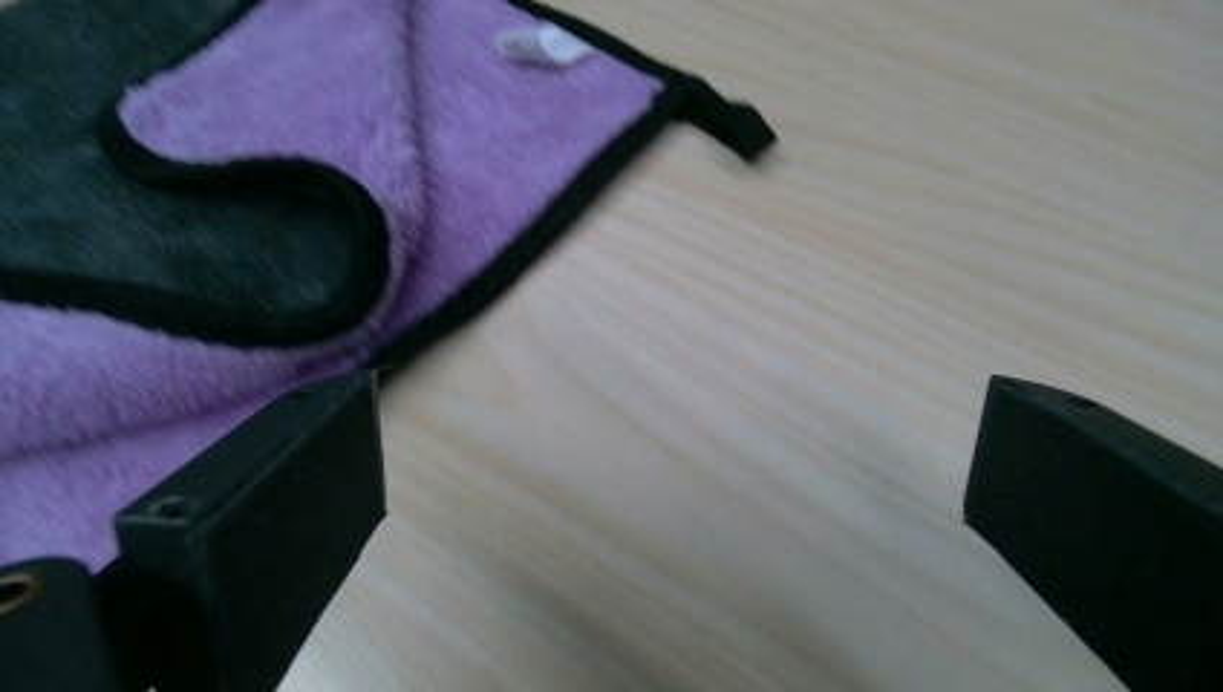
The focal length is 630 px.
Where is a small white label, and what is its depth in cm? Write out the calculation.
Location: (540, 44)
Edges: (497, 44), (586, 44)
Apparent span = 586 − 497 = 89 px
Physical span ≈ 3.0 cm
Distance = focal length × physical span / apparent span = 630 × 3.0 / 89 = 21.2 cm
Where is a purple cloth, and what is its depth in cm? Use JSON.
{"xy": [367, 85], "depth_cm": 18.6}
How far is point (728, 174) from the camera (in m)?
0.186
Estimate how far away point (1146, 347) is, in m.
0.156
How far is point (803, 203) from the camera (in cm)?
18.0
